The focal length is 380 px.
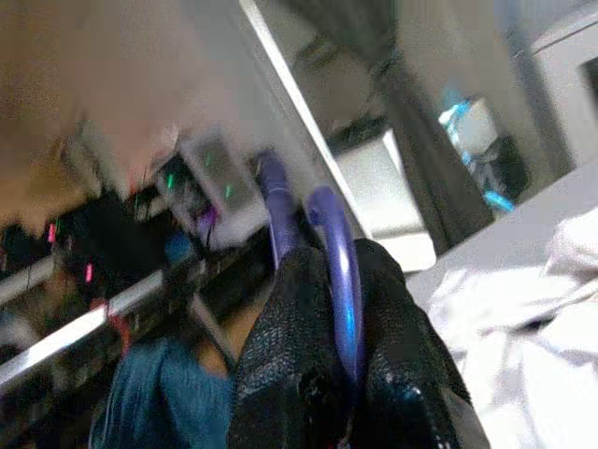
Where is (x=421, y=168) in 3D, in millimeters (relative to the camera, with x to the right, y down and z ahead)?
(451, -192, 1371)

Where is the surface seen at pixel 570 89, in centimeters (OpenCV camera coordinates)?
(61.5, -29.8, 84.9)

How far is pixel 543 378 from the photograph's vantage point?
0.26 meters

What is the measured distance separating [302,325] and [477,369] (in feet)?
1.09

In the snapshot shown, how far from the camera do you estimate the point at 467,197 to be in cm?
132.2

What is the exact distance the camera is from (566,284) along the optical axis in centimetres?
33.4

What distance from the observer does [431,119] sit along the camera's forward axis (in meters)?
1.29

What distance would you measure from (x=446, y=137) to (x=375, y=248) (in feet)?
4.42

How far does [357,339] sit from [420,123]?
4.429 feet

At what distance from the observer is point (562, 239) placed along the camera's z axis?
30.7cm

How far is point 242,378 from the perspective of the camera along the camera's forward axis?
60mm

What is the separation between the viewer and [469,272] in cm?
48.0

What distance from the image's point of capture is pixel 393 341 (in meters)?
0.06

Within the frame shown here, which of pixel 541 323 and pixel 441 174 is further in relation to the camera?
pixel 441 174

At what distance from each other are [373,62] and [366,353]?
1.38 meters

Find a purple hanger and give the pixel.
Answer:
[338,253]

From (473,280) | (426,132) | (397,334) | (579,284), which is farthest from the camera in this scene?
(426,132)

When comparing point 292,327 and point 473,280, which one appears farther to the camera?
point 473,280
